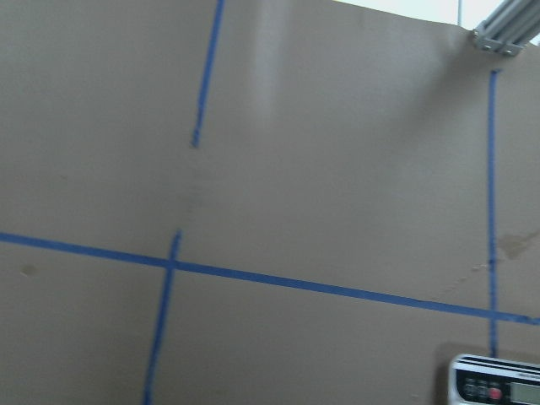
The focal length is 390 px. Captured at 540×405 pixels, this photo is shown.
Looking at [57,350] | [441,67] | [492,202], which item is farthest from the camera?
[441,67]

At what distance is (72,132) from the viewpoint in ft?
1.578

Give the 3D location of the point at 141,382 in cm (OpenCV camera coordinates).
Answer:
(-14.2, 19.6, 43.3)

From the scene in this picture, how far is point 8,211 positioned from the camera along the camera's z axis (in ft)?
1.490

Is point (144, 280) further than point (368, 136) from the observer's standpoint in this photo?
No

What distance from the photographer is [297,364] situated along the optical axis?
453 mm

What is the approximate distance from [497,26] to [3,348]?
0.724m

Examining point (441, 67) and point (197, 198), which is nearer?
point (197, 198)

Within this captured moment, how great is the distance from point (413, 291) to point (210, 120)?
334mm

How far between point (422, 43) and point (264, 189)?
0.317m

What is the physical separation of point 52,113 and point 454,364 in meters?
0.566

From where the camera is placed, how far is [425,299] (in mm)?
485

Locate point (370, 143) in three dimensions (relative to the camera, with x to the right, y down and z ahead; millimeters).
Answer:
(133, -82, 522)

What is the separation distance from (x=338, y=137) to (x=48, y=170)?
362 millimetres

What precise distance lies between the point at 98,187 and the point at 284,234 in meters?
0.232

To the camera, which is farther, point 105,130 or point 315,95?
point 315,95

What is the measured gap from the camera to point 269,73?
1.727 ft

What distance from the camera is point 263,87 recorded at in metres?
0.522

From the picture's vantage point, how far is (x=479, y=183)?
1.726 ft

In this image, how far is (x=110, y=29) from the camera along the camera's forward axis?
0.514 metres

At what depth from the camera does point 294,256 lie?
48.0 cm

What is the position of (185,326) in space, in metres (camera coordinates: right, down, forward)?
(-0.098, 0.139, 0.450)

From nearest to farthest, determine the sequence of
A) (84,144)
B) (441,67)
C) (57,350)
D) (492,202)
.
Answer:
1. (57,350)
2. (84,144)
3. (492,202)
4. (441,67)
